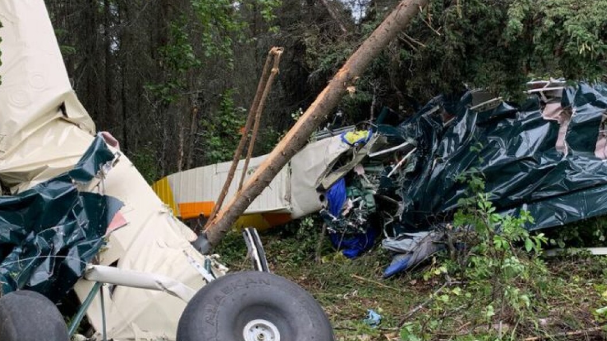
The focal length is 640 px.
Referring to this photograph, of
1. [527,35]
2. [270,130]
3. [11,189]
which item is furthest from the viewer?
[270,130]

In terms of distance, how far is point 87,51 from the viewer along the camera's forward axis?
35.9 ft

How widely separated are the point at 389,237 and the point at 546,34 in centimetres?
297

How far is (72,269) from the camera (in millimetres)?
4397

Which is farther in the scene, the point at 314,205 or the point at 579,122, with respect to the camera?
the point at 314,205

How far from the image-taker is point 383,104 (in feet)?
29.2

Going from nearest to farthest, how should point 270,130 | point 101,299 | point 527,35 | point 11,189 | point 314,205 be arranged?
point 101,299 < point 11,189 < point 527,35 < point 314,205 < point 270,130

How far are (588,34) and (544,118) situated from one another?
1444 millimetres

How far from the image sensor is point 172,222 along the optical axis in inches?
215

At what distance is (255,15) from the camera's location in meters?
13.2

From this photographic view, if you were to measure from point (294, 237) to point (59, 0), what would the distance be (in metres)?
5.42

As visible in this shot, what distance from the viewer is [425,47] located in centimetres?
704

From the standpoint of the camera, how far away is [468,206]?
22.3 ft

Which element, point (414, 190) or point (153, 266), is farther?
point (414, 190)

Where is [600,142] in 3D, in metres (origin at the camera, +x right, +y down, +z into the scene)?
(3.20, -0.30, 6.84)

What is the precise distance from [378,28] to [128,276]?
3.30 m

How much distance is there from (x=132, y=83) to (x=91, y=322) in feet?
24.9

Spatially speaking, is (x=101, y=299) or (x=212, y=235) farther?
(x=212, y=235)

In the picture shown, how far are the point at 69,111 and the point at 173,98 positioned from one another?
5.79 metres

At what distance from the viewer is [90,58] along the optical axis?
11.0 m

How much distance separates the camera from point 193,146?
12.0m

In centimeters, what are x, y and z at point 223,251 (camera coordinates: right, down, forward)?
(-108, 109, 879)

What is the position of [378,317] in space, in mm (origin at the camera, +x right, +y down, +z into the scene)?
(659, 1288, 5678)
